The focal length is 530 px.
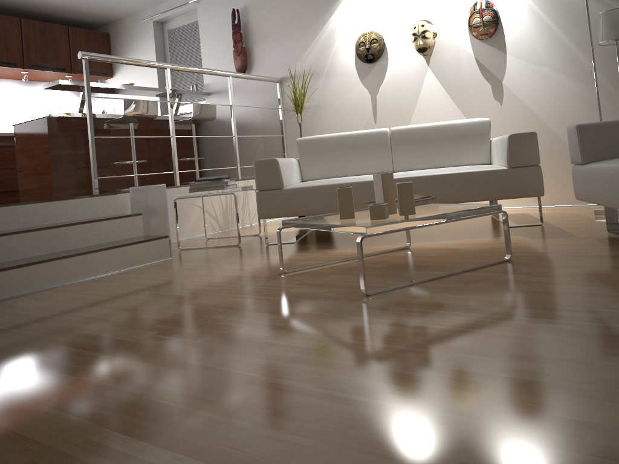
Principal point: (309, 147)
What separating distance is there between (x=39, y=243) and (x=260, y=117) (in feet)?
10.6

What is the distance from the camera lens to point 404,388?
1.12 meters

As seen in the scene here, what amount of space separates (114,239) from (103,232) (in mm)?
89

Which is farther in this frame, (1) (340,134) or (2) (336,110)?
(2) (336,110)

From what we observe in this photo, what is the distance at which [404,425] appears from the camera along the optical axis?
0.96m

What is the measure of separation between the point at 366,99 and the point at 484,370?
4080 mm

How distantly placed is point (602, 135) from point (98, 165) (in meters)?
4.44

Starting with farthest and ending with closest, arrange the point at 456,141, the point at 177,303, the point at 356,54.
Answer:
the point at 356,54
the point at 456,141
the point at 177,303

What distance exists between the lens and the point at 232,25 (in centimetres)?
603

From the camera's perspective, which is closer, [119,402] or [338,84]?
[119,402]

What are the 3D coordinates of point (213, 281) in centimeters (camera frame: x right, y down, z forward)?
(-45, 63, 249)

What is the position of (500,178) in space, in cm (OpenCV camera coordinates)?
(115, 19, 318)

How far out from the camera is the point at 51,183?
4865mm

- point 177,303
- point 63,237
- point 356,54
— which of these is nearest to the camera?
point 177,303

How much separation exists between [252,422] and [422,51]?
4.07 meters

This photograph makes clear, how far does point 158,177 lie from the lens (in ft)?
19.2

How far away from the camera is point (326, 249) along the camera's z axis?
124 inches

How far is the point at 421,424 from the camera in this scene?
3.16 ft

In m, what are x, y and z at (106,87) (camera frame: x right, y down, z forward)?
(-2.01, -0.59, 5.23)

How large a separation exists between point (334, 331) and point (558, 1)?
3.60m

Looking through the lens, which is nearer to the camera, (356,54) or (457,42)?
(457,42)

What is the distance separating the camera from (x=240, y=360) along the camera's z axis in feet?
4.55

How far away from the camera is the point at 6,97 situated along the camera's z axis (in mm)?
6862
